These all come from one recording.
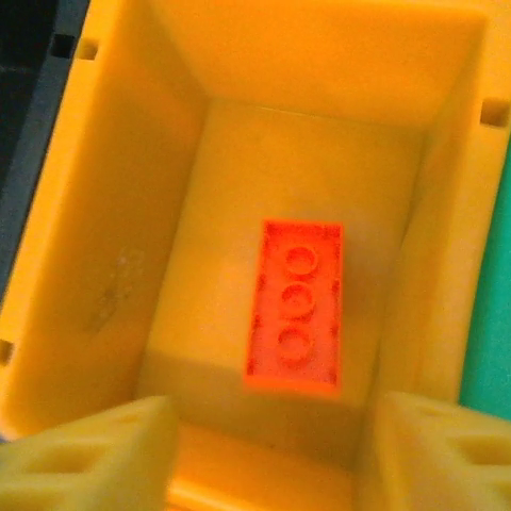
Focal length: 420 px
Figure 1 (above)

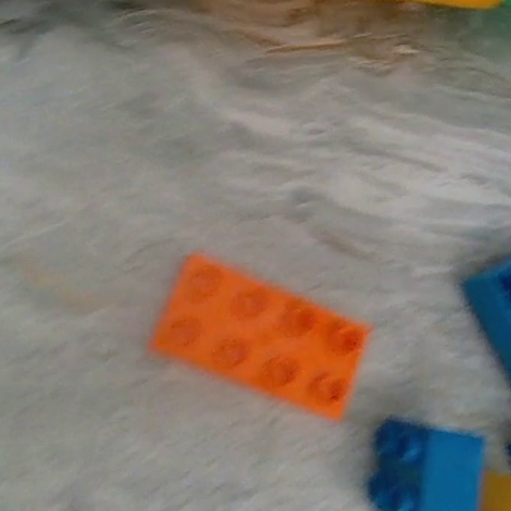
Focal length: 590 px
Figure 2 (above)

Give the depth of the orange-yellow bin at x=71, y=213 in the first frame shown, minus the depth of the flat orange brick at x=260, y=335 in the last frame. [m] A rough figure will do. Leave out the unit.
-0.06

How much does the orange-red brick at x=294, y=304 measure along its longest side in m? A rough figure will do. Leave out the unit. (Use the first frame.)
0.06

